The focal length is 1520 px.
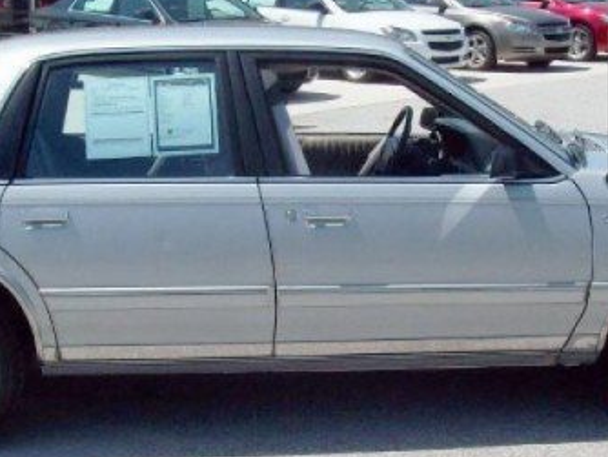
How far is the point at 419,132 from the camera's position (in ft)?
21.4

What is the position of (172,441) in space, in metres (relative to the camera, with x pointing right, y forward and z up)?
(-0.53, 6.03, -0.85)

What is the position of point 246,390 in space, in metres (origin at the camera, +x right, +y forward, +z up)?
(-0.26, 6.78, -0.73)

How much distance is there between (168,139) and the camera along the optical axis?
5.95 m

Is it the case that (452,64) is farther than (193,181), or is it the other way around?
(452,64)

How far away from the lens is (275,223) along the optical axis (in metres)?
5.82

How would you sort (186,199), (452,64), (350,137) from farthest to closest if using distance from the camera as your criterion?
(452,64) → (350,137) → (186,199)

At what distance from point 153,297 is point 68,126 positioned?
29.8 inches

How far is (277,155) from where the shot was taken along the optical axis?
19.5 ft

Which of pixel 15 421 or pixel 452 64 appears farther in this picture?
pixel 452 64

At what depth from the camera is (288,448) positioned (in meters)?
5.92

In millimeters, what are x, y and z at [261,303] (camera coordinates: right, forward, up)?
(-165, 5833, -288)

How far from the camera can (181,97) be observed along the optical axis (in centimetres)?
599

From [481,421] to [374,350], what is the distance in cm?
64

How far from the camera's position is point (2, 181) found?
5.81 m

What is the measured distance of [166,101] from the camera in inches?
236

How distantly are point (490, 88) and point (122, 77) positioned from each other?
17.4 m

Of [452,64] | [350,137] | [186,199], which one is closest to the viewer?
[186,199]

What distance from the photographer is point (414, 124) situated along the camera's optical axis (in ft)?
21.5

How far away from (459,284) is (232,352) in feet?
3.04

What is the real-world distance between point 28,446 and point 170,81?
1551mm

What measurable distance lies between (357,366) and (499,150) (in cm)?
102
